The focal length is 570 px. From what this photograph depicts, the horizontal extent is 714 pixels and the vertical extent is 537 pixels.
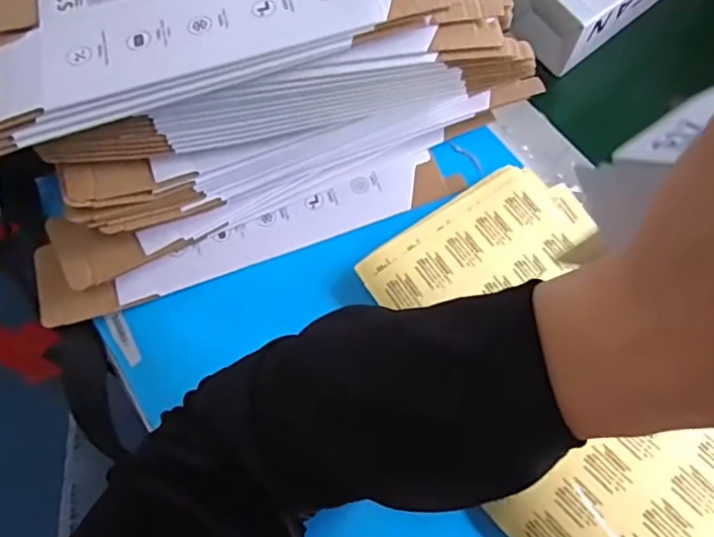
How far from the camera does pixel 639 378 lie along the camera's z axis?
149 mm

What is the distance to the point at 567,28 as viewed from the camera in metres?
0.382

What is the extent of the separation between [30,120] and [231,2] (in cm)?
11.6

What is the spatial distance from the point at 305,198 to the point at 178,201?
82 millimetres

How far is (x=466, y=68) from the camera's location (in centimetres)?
30.9

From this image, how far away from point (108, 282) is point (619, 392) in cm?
32.4

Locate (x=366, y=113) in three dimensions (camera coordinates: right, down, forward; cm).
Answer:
(0.6, -9.7, 35.4)

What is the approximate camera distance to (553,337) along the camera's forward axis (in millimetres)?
165

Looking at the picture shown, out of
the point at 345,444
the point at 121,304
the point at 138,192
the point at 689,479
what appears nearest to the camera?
the point at 345,444

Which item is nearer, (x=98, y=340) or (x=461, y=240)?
(x=461, y=240)

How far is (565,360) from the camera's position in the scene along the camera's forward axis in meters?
0.163

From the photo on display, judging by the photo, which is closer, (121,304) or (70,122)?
(70,122)

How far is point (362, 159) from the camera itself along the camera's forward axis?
0.389 meters

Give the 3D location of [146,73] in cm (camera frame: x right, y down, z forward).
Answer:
(-10.4, -9.7, 28.9)

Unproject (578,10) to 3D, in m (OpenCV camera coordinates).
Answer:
(0.150, -0.174, 0.372)

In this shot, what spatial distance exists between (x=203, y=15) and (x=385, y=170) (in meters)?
0.150

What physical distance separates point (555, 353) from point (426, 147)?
253 mm

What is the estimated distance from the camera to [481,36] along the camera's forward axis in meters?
0.301

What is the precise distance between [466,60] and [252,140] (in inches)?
5.18

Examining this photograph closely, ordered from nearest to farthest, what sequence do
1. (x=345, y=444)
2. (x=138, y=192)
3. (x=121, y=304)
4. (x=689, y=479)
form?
1. (x=345, y=444)
2. (x=689, y=479)
3. (x=138, y=192)
4. (x=121, y=304)

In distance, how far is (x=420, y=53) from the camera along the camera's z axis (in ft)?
0.979

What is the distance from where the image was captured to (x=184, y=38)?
11.57 inches

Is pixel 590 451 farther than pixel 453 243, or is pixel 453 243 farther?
pixel 453 243
